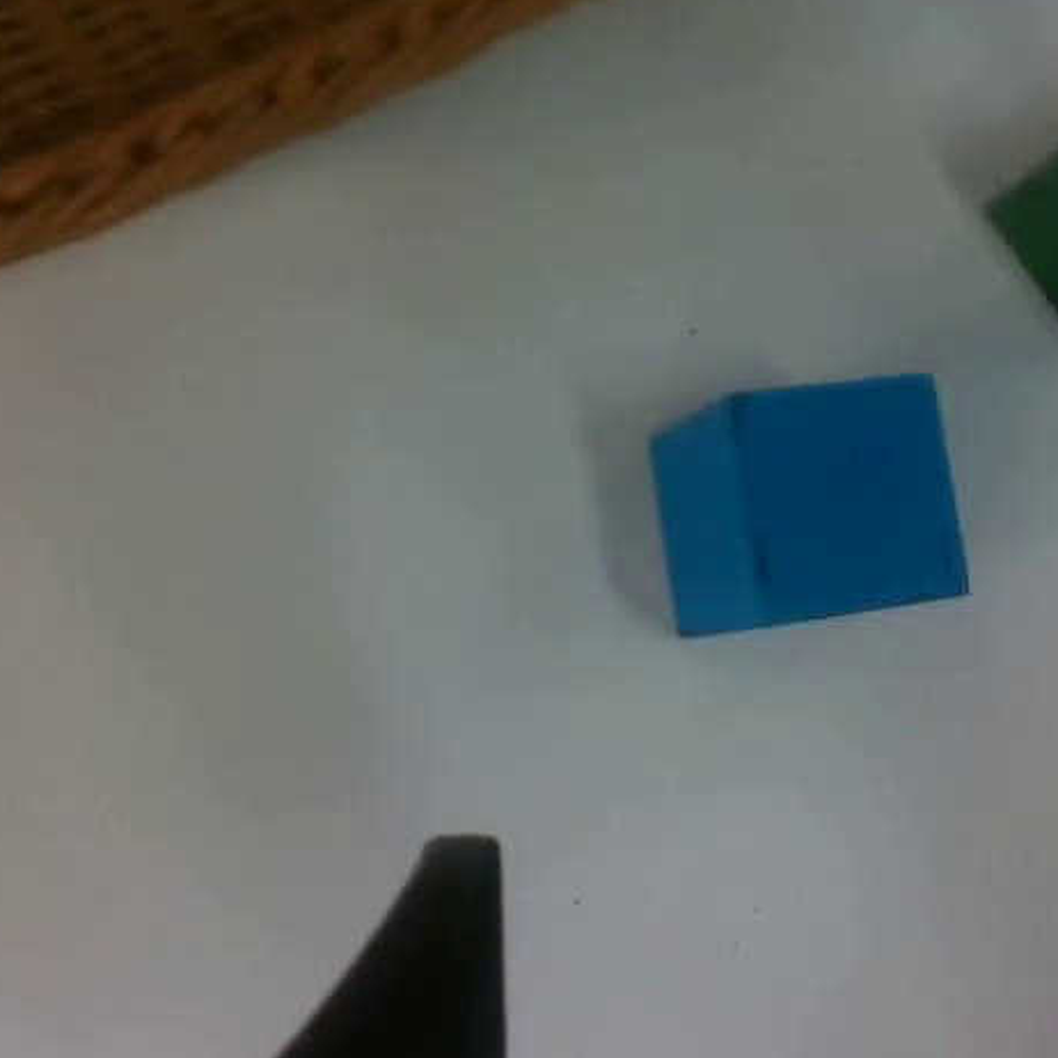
<question>What's the blue cube at (804, 498)'s width? Roughly is fine.</question>
<answer>Roughly 6 cm.</answer>
